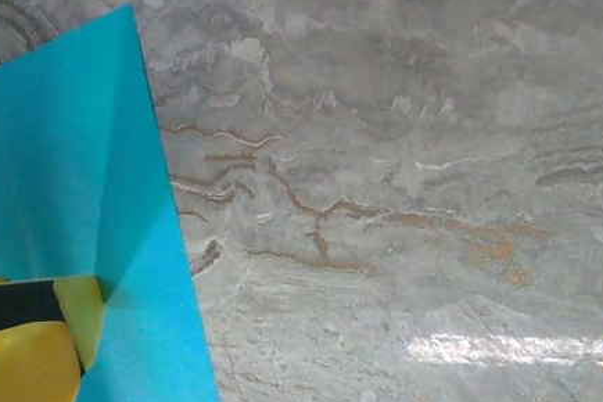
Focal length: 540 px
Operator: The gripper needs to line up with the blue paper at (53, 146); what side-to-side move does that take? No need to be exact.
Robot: Left: 121 mm
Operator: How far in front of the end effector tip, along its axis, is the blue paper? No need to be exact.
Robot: Roughly 137 mm
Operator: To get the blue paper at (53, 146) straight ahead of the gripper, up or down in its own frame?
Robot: Down
